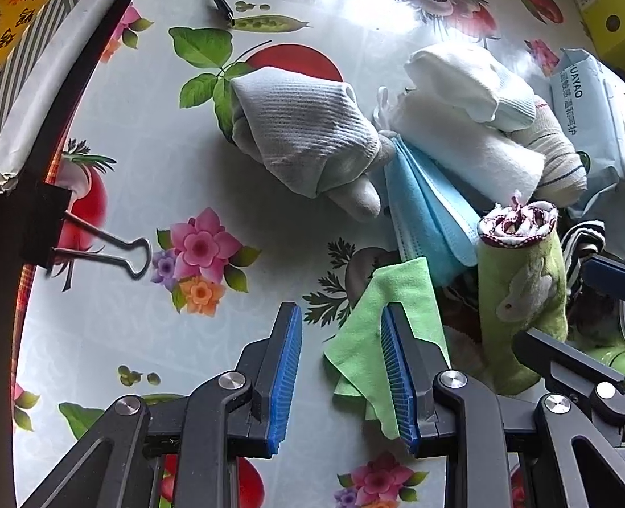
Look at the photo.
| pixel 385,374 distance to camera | 0.176 m |
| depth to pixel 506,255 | 0.142 m |
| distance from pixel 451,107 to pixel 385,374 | 0.155 m |
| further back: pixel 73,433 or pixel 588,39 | pixel 588,39 |
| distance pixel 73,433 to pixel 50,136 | 0.200 m |
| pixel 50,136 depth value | 0.191 m |
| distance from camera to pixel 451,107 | 0.179 m |
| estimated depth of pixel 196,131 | 0.191 m |
